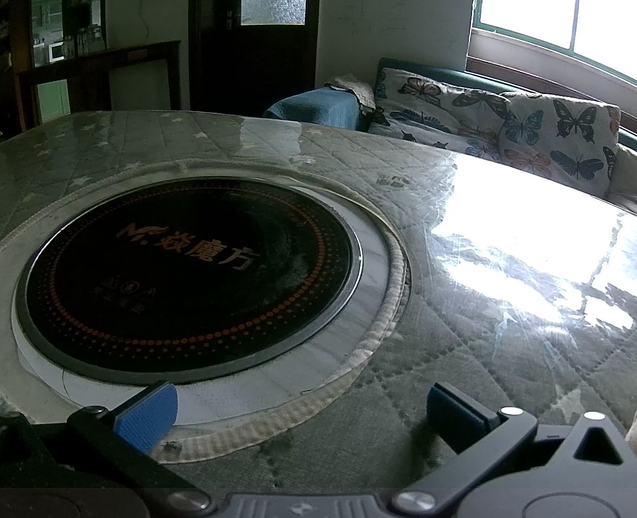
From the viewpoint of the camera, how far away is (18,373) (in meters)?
0.14

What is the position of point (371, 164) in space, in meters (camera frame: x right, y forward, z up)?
(0.055, 0.387, 0.097)

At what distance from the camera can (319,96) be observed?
1.41 metres

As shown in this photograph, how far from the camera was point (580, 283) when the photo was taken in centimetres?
23.2

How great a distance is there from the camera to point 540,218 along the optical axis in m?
0.32

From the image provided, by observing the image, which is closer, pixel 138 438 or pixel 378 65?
pixel 138 438

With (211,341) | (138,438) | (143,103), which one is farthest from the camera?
(143,103)

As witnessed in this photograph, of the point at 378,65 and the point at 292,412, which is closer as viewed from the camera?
the point at 292,412

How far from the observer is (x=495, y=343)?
0.18m

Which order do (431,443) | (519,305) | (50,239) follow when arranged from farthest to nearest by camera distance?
(50,239), (519,305), (431,443)

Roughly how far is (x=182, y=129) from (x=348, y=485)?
498mm

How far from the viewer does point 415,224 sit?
28.1cm

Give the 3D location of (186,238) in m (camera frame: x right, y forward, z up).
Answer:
(-0.088, 0.247, 0.015)

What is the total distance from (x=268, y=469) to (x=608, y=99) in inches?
112.14

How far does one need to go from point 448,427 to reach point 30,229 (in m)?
0.33

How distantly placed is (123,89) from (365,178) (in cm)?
290.9

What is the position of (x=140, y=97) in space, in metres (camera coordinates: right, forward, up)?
(-1.313, 2.474, 1.235)

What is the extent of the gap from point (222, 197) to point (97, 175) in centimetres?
16.6

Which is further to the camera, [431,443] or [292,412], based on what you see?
[292,412]

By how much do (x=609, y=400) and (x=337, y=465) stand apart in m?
0.15

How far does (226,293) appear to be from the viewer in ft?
0.66

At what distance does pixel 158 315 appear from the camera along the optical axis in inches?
7.21

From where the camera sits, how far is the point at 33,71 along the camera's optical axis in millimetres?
1726
